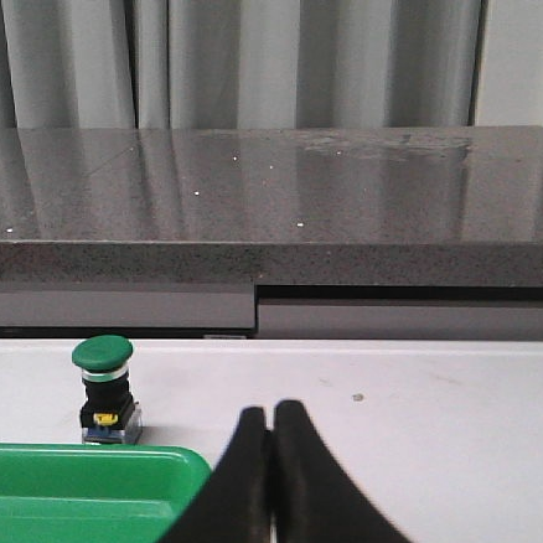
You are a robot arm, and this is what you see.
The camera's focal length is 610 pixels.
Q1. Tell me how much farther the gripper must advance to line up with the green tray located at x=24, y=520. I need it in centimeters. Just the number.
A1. 19.0

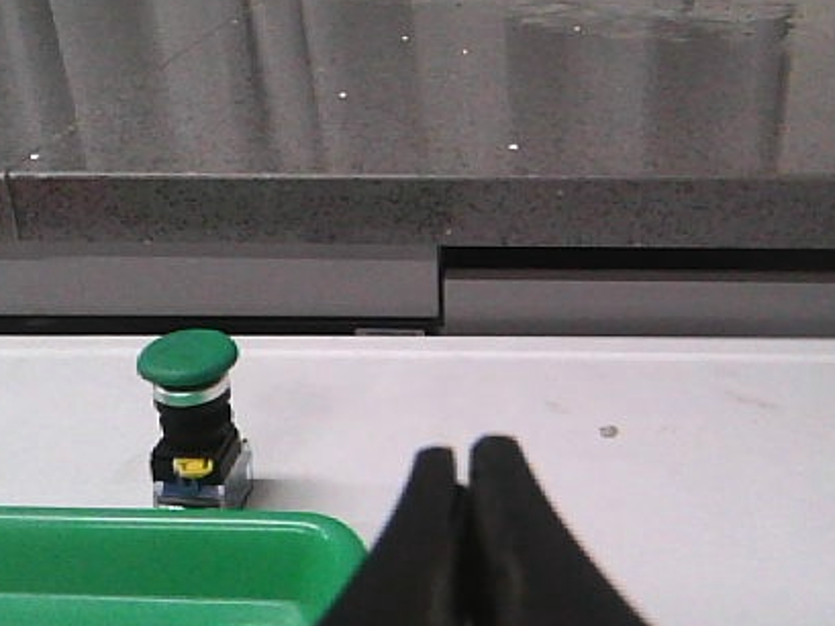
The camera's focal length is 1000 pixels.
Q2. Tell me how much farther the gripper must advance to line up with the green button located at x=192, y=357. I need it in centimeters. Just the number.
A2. 25.2

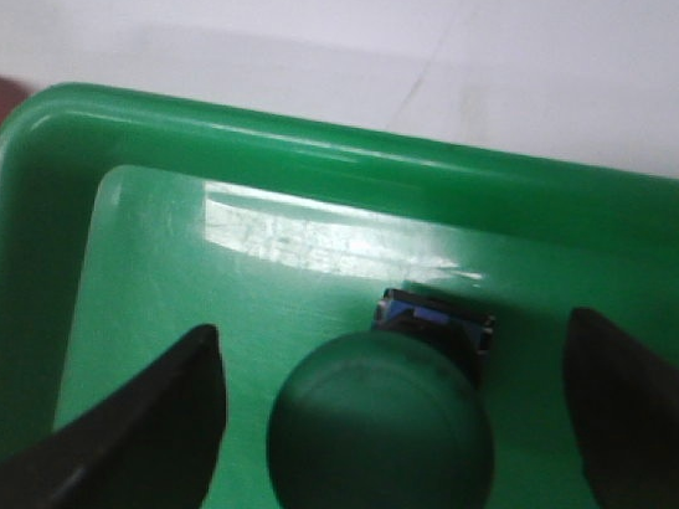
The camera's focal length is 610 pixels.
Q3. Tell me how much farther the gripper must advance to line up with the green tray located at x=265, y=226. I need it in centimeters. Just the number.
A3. 7.6

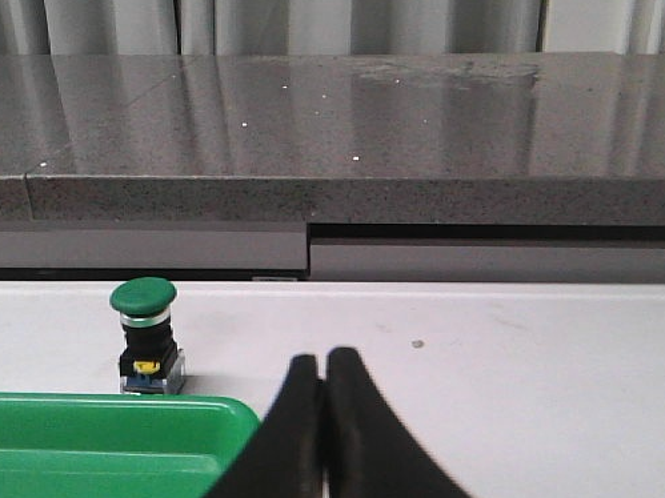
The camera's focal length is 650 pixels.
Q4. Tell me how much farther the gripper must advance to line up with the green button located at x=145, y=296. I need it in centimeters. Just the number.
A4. 25.1

